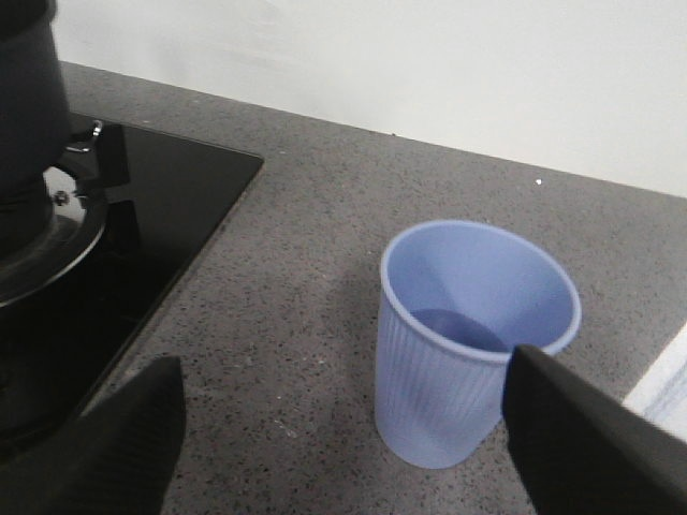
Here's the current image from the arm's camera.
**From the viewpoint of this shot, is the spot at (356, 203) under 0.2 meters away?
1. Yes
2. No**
2. No

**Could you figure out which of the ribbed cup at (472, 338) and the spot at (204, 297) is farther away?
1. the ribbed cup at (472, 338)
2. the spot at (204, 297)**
2. the spot at (204, 297)

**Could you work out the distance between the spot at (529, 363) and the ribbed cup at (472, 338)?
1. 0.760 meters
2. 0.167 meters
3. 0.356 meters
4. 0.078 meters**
2. 0.167 meters

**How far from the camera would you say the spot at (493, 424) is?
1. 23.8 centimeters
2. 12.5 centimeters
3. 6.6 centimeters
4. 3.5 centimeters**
1. 23.8 centimeters

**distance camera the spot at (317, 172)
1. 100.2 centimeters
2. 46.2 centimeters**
2. 46.2 centimeters

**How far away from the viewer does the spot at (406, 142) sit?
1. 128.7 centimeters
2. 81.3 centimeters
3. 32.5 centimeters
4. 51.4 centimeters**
4. 51.4 centimeters

